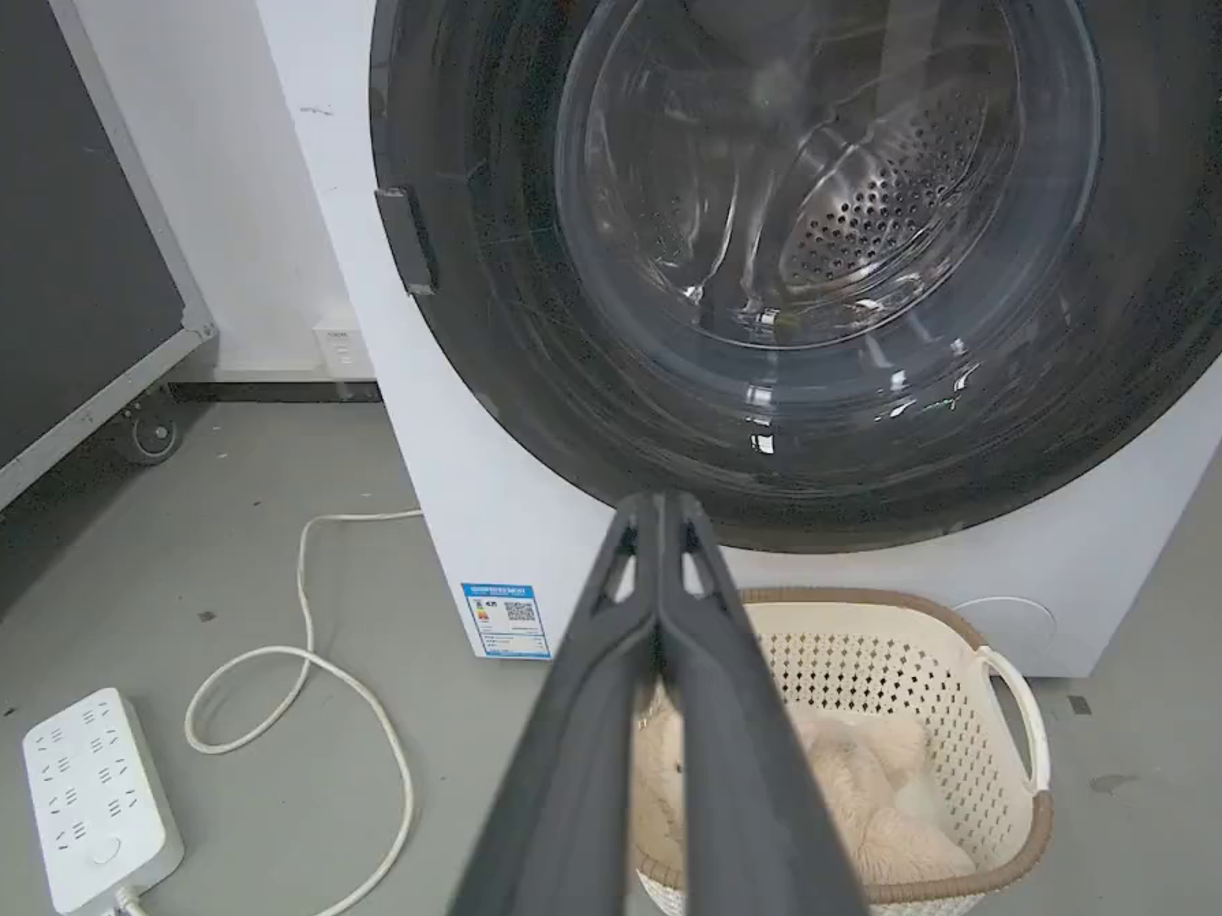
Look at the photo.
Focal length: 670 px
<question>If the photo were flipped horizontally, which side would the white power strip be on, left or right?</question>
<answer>right</answer>
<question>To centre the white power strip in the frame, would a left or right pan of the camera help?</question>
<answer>left</answer>
